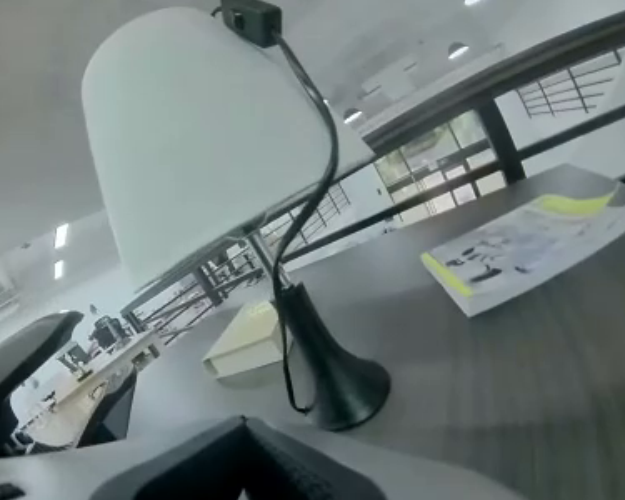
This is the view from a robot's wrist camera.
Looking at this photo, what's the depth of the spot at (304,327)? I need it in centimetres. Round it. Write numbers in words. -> twenty centimetres
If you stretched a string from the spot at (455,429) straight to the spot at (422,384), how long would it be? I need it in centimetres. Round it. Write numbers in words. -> six centimetres
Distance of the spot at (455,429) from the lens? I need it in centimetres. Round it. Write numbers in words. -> sixteen centimetres
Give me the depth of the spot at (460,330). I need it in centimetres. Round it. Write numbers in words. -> twenty-five centimetres
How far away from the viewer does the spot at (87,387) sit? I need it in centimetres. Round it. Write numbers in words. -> ninety-seven centimetres
